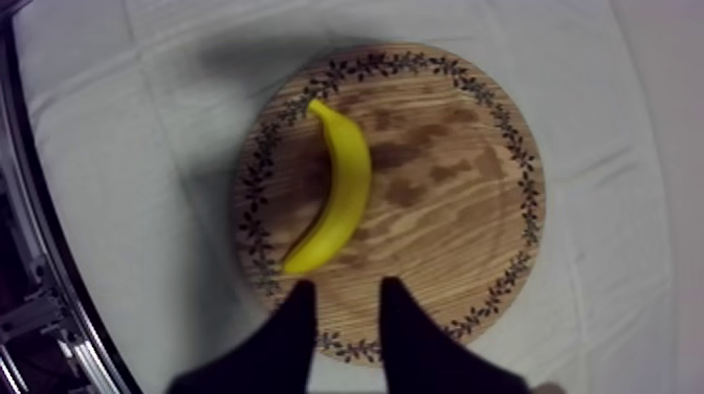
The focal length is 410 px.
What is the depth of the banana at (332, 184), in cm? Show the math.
True size ≈ 12.6 cm
Edge pixels: (320, 266), (343, 116)
Apparent size = √((343 - 320)² + (266 - 116)²) = 152 px
Depth = focal length · true size / apparent size = 410 · 12.6 / 152 = 34.0 cm
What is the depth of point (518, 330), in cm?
41.3
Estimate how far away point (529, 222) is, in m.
0.392
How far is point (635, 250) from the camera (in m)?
0.444
